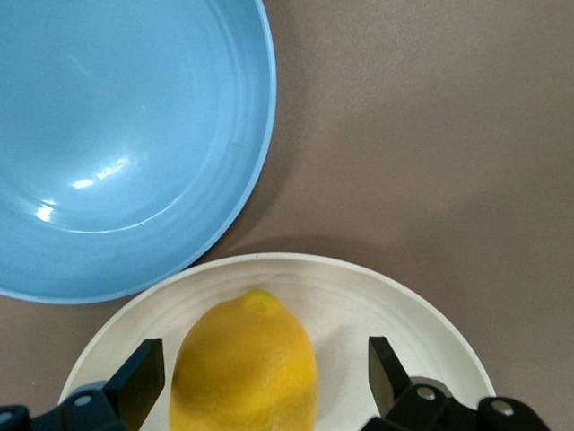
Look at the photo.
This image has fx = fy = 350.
Say the depth of the point at (418, 260).
Answer: 188 millimeters
What is the depth value of the point at (65, 392)?
Answer: 165 millimeters
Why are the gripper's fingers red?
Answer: They're black, not red.
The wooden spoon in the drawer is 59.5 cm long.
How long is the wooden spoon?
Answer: The wooden spoon is 59.5 cm long.
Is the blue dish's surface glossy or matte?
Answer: Glossy
How far does the lemon at pixel (247, 368) lie from the point of view of this shot?
Answer: 134 millimeters
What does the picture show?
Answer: A gripper's two black fingers are on either side of a lemon on a cream plate, with a blue dish nearby on a brownish surface.
